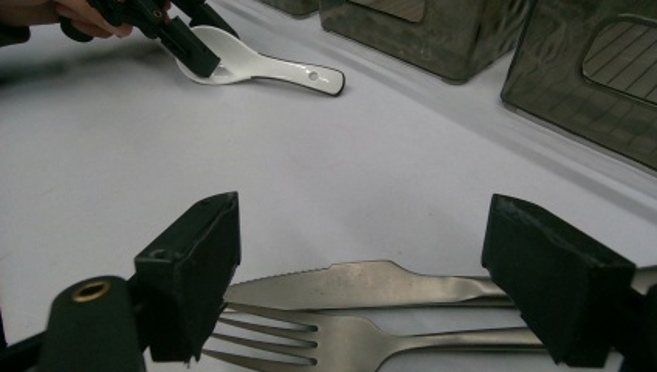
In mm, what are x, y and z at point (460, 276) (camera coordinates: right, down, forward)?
(54, 37, 136)

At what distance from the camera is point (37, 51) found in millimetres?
337

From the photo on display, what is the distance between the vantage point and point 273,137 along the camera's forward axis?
0.686 feet

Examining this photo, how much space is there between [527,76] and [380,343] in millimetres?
162

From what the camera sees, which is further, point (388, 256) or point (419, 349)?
point (388, 256)

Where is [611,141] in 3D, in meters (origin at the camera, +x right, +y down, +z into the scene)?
(0.143, -0.022, 0.169)

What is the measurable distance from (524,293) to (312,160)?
0.429ft

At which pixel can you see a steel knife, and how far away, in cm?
(372, 282), 13.8 cm

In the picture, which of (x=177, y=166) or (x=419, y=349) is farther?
(x=177, y=166)

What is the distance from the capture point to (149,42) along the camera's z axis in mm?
326

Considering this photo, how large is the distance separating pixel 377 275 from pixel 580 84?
5.48 inches

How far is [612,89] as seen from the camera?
0.156m

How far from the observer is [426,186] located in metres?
0.171

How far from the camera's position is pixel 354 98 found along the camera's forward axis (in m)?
0.228

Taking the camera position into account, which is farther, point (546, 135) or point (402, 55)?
point (402, 55)

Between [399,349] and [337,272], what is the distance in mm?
39

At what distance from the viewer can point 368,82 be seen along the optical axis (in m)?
0.238

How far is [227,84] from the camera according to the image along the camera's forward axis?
0.258 m
